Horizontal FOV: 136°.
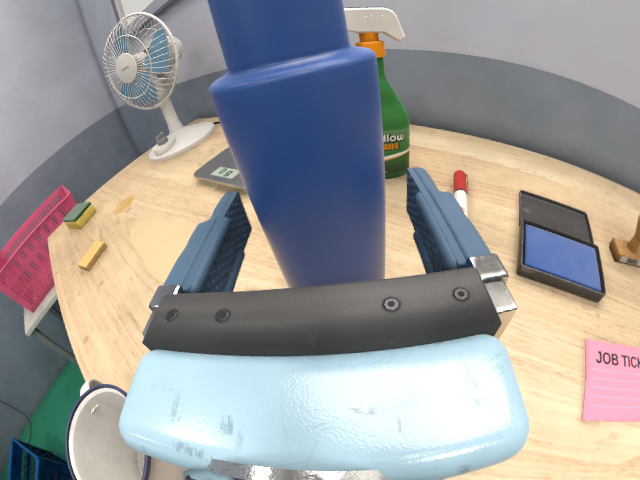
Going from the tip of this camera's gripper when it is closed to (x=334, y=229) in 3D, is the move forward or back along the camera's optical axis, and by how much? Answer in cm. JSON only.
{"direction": "back", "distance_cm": 2.8}

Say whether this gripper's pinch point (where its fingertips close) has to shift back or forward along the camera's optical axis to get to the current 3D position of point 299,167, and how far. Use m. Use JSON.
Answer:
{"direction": "back", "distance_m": 0.052}

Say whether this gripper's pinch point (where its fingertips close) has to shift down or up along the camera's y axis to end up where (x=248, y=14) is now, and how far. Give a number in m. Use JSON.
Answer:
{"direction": "up", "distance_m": 0.053}

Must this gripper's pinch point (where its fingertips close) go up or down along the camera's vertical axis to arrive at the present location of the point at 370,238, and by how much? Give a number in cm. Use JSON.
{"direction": "down", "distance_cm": 2.2}

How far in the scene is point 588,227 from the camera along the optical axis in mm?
219

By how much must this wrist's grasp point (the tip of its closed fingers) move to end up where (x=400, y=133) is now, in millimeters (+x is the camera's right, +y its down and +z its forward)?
(96, -107, 150)

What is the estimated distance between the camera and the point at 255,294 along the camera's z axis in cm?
7.0

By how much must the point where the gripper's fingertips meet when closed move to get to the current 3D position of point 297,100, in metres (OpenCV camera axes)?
(-0.010, -0.023, -0.071)

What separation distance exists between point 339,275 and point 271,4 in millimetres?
132

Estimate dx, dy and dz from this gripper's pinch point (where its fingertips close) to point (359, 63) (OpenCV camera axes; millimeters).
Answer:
(12, -40, -71)

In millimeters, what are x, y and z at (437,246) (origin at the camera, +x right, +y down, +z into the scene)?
(43, 2, 92)

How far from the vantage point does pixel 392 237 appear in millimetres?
278

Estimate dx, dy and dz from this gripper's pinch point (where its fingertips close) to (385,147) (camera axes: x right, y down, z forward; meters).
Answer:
(0.079, -0.092, 0.163)

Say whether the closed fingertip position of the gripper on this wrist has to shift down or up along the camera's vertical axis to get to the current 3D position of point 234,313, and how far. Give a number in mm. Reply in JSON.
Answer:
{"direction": "down", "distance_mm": 42}

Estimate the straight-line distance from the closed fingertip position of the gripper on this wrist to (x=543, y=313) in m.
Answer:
0.222

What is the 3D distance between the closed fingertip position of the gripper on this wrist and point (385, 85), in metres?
0.208

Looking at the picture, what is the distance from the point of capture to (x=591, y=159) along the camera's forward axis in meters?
0.286

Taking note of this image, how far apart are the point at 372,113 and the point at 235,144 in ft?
0.188

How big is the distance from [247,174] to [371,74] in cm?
6.7

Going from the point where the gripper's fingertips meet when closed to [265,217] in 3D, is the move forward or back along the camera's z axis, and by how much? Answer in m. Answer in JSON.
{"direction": "back", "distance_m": 0.022}
